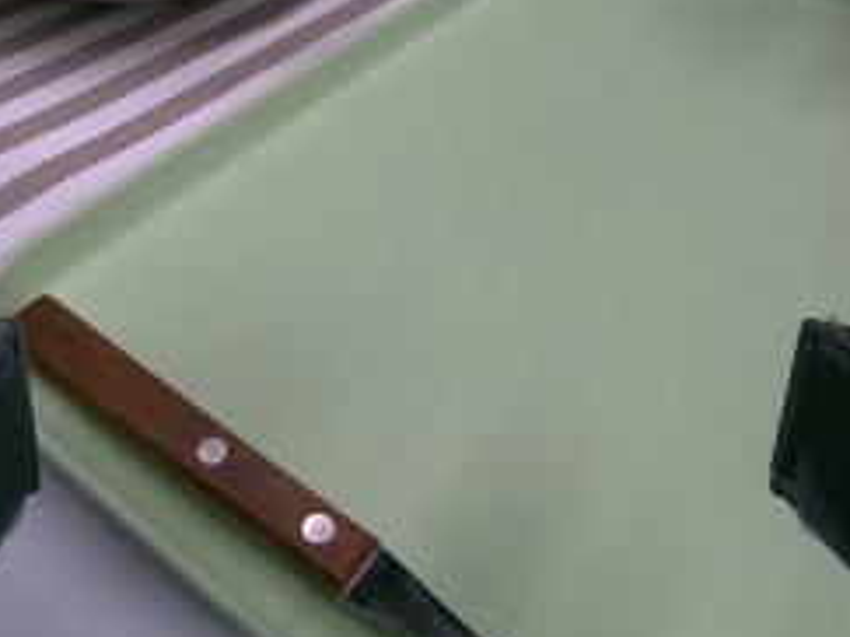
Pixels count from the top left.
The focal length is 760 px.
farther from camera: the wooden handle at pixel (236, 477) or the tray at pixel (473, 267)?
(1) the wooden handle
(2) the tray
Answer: 2
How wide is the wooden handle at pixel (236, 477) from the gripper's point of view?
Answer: 1.3cm
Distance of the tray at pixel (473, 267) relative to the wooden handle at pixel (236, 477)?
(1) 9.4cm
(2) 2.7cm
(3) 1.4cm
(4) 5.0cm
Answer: 1
